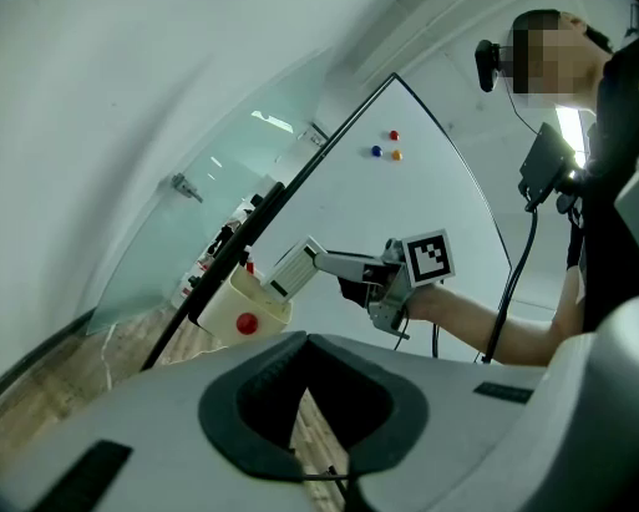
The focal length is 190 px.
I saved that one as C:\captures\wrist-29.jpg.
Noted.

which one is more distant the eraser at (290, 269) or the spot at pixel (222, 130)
The spot at pixel (222, 130).
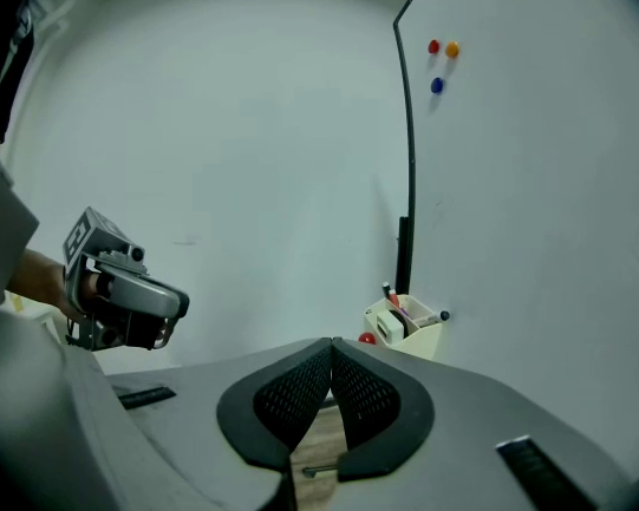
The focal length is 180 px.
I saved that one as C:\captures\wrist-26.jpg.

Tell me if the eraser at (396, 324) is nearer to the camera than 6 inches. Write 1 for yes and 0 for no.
0
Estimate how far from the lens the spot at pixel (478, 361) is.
6 inches.
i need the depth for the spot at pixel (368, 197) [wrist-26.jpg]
31 inches.
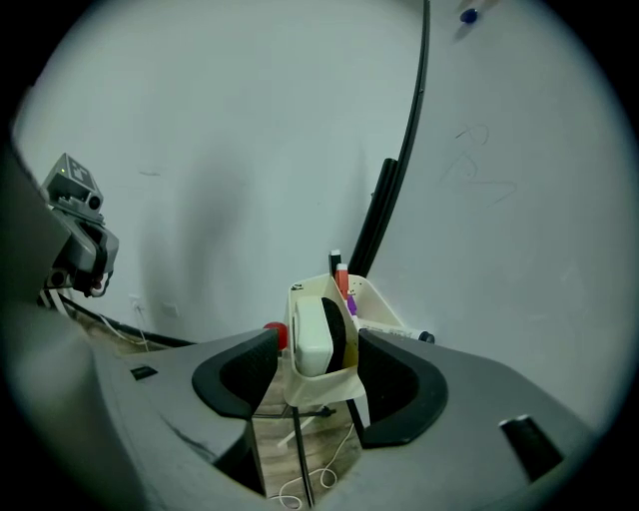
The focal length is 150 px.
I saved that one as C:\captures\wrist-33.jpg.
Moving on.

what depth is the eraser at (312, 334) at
4 inches.
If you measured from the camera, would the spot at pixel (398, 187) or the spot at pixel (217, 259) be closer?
The spot at pixel (398, 187).
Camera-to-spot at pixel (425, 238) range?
5 inches.
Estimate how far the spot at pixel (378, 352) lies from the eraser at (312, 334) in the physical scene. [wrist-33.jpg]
2 inches.
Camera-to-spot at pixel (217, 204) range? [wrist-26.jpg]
26 inches.
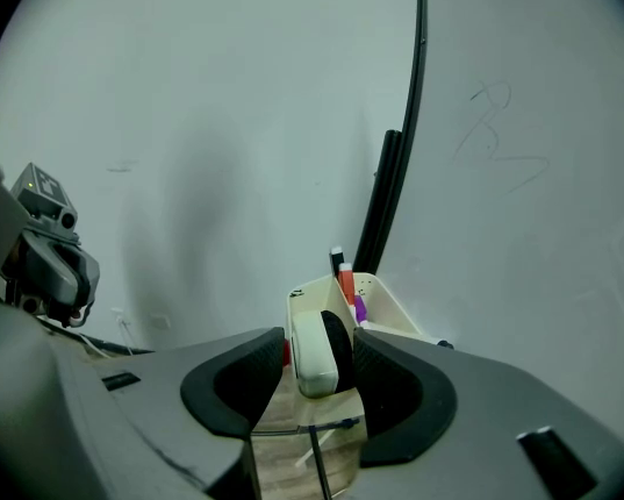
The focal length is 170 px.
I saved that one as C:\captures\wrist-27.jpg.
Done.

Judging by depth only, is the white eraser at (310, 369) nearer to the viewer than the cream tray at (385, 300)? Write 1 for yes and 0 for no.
1
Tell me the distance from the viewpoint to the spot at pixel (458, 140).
4 inches.
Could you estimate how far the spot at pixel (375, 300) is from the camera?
7 inches.
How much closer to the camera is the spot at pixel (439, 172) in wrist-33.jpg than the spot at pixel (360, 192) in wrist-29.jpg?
12 inches.
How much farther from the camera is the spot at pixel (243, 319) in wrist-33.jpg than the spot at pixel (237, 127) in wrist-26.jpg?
5 inches.
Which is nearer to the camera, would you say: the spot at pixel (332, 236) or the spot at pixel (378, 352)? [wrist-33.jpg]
The spot at pixel (378, 352).
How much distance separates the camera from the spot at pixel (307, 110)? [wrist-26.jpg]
26 inches.
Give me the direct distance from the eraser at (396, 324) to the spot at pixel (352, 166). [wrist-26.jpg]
28 inches.
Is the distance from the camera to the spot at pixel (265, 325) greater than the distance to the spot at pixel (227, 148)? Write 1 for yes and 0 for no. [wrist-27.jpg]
1
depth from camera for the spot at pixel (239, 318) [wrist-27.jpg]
31 inches.
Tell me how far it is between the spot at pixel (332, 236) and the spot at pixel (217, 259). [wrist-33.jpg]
21 inches.
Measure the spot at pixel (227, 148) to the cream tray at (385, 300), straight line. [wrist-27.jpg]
24 inches.
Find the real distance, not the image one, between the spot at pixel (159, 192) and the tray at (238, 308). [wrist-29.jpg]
33 inches.
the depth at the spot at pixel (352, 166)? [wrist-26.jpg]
29 inches.
